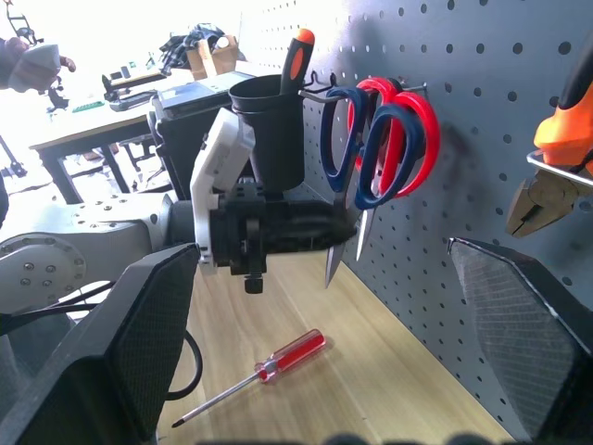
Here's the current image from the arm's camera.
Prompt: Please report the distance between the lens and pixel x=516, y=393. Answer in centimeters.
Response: 7 centimeters

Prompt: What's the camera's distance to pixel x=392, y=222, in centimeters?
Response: 37 centimeters

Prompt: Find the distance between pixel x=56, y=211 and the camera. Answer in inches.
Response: 10 inches

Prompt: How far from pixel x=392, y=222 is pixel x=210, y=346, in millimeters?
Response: 273 millimeters

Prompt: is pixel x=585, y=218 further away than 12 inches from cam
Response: no

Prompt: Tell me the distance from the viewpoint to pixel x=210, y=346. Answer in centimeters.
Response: 46 centimeters

